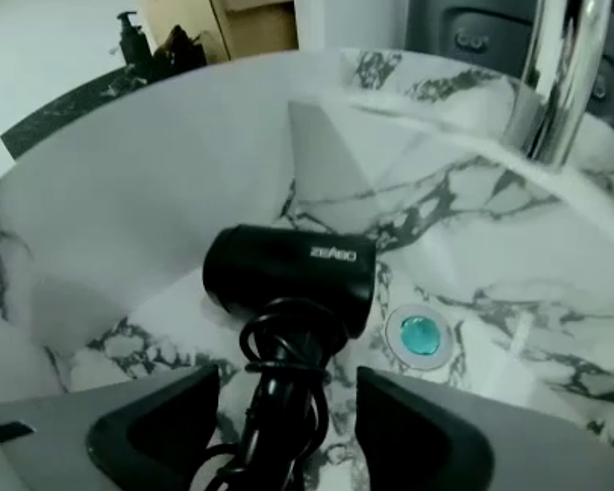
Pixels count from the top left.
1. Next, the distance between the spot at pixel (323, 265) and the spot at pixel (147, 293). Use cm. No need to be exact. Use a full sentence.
The distance from the spot at pixel (323, 265) to the spot at pixel (147, 293) is 19 centimeters.
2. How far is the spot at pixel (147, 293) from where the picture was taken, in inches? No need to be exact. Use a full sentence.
The spot at pixel (147, 293) has a depth from the camera of 8 inches.
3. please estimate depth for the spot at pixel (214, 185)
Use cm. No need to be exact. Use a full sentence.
From the lens, the spot at pixel (214, 185) is about 20 centimeters away.
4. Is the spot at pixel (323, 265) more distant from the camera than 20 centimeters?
No
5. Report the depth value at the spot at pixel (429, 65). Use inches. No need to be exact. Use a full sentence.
The depth of the spot at pixel (429, 65) is 6 inches.
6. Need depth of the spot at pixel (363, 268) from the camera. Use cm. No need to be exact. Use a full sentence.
The spot at pixel (363, 268) has a depth from the camera of 14 centimeters.
